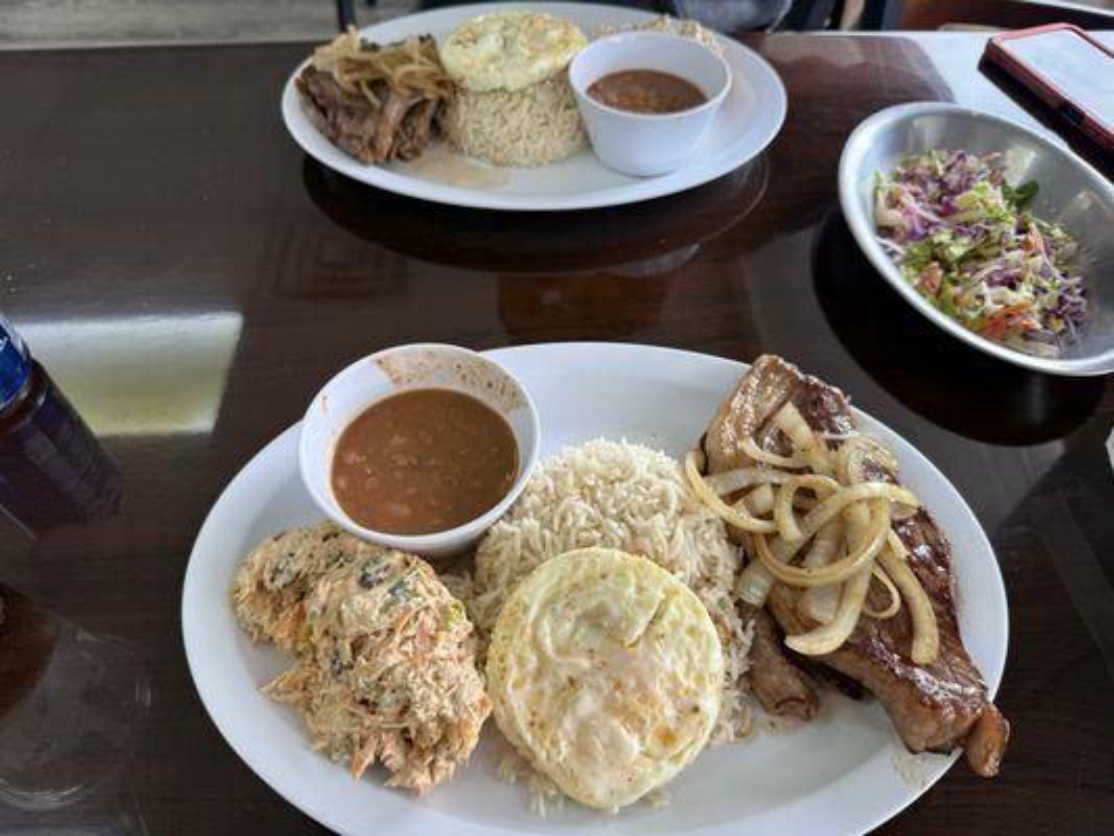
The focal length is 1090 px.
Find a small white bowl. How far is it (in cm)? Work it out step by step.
Pixel: (398, 381)
Opposite edges: (299, 450), (534, 406)
Apparent size = √((534 - 299)² + (450 - 406)²) = 239 px
Real size ≈ 9.7 cm
Depth = focal length · real size / apparent size = 1090 · 9.7 / 239 = 44.2 cm
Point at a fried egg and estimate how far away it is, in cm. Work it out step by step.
Pixel: (605, 676)
Opposite edges: (577, 550), (632, 801)
Apparent size = √((632 - 577)² + (801 - 550)²) = 257 px
Real size ≈ 9.0 cm
Depth = focal length · real size / apparent size = 1090 · 9.0 / 257 = 38.2 cm
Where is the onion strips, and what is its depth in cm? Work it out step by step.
Pixel: (822, 531)
Opposite edges: (745, 439), (931, 661)
Apparent size = √((931 - 745)² + (661 - 439)²) = 290 px
Real size ≈ 11.4 cm
Depth = focal length · real size / apparent size = 1090 · 11.4 / 290 = 42.8 cm
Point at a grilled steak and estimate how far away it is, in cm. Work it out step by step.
Pixel: (872, 644)
Opposite edges: (747, 373), (985, 774)
Apparent size = √((985 - 747)² + (774 - 373)²) = 466 px
Real size ≈ 17.1 cm
Depth = focal length · real size / apparent size = 1090 · 17.1 / 466 = 40.0 cm
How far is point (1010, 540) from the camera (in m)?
0.470
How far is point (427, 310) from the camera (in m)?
0.557
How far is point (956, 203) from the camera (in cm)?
60.8
